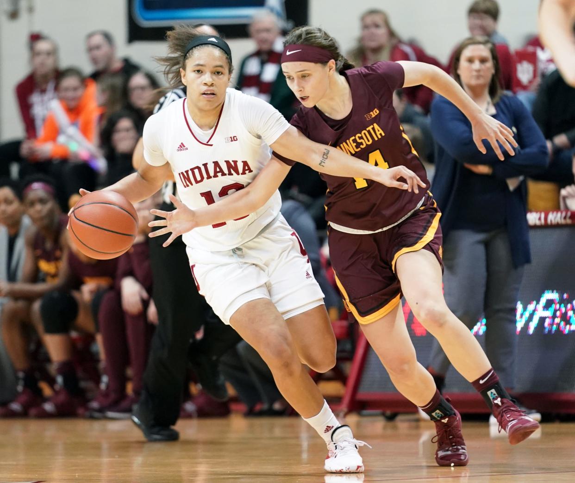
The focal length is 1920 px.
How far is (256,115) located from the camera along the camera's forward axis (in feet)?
28.5

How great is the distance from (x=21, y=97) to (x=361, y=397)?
30.2ft

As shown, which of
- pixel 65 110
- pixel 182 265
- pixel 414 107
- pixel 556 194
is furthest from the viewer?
pixel 65 110

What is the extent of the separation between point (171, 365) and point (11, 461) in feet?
5.46

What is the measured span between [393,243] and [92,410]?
23.8 feet

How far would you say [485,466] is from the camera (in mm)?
8352

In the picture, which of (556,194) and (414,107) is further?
(414,107)

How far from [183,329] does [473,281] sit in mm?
1821

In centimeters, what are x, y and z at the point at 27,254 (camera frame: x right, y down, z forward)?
(-231, 11, 1698)

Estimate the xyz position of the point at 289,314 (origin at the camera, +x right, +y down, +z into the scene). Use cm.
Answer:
(1, 34, 884)

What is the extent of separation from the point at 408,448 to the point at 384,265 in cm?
170

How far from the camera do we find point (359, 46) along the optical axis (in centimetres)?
1739

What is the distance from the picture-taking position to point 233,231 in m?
9.04

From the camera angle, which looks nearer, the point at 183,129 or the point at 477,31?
the point at 183,129

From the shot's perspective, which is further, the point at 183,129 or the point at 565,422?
the point at 565,422

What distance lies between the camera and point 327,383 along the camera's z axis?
17.0 m

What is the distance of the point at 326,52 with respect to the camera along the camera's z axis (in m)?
8.38

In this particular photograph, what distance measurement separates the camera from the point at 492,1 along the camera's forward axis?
16.4 m

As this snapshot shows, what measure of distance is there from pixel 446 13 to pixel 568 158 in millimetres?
6281

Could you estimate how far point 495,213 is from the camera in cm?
1163

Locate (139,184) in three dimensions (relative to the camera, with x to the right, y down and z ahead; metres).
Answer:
(-0.71, -0.28, 9.25)

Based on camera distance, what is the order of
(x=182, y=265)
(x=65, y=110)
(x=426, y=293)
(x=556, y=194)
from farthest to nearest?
(x=65, y=110), (x=556, y=194), (x=182, y=265), (x=426, y=293)

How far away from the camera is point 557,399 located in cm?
1198
